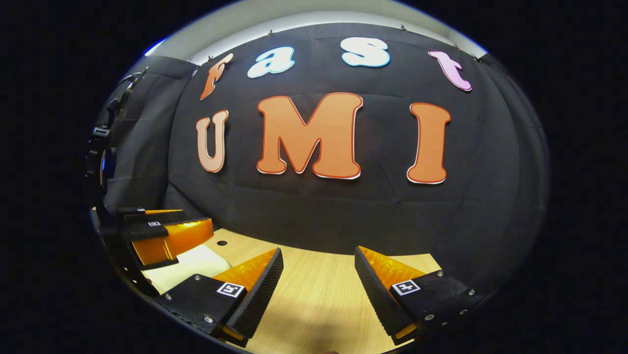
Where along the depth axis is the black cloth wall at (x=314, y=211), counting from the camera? 54.0 cm, roughly.
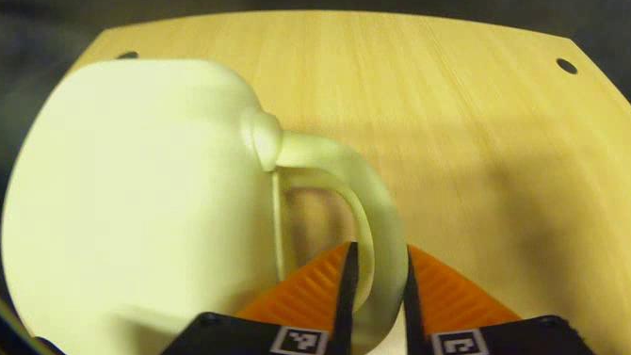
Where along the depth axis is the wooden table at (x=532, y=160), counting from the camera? 33.9 cm, roughly.
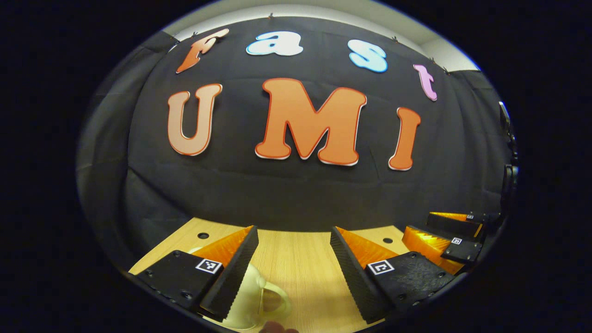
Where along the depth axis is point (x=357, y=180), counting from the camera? 50.6 cm, roughly.
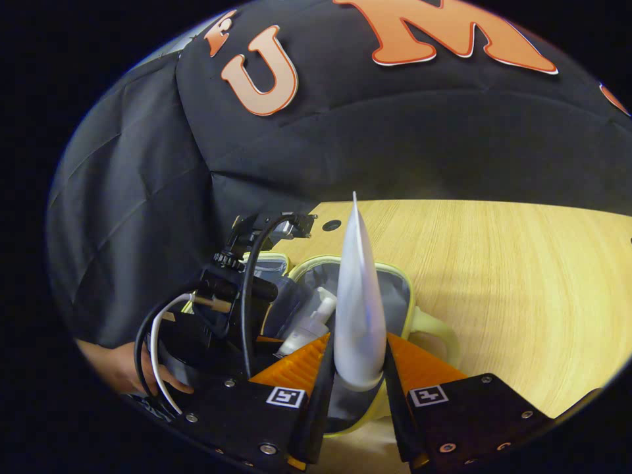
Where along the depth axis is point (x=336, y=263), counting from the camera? 33.5 cm, roughly.
